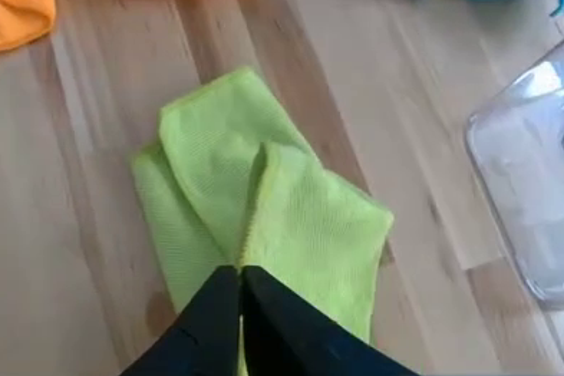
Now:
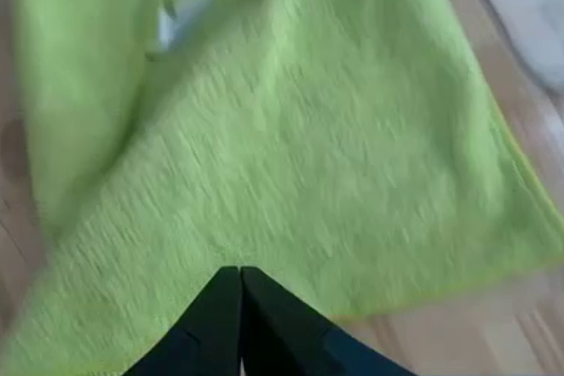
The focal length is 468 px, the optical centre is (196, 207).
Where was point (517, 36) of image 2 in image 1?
[520, 253]
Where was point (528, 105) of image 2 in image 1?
[524, 309]
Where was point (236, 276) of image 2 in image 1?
on the gripper
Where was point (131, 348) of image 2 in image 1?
out of view
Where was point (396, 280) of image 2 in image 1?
out of view
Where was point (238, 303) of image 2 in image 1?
on the gripper
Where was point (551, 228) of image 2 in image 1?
out of view
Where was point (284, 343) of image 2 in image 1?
on the gripper
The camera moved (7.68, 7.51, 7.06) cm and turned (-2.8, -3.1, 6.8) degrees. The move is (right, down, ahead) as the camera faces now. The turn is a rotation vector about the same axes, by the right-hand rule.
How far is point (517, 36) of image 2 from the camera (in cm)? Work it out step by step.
In image 1: (520, 253)
Lens distortion: small
Without the rotation = (520, 253) rotated by (2.8, 3.1, -6.8) degrees = (560, 190)
Parallax in y = 190 - 36 = 154 px
Pixels from centre = 190 - 207 = -17 px
Depth = (focal length × move down - pixels from centre × move ahead) / parallax = (468 × 7.51 - (-17) × 7.06) / 154 = (3514.68 - (-120.02)) / 154 = 3634.7 / 154 = 23.6 cm
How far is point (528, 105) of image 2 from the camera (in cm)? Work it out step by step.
In image 1: (524, 309)
Lens distortion: small
Without the rotation = (524, 309) rotated by (2.8, 3.1, -6.8) degrees = (569, 247)
Parallax in y = 247 - 105 = 142 px
Pixels from centre = 247 - 207 = 40 px
Depth = (focal length × move down - pixels from centre × move ahead) / parallax = (468 × 7.51 - 40 × 7.06) / 142 = (3514.68 - 282.4) / 142 = 3232.28 / 142 = 22.8 cm
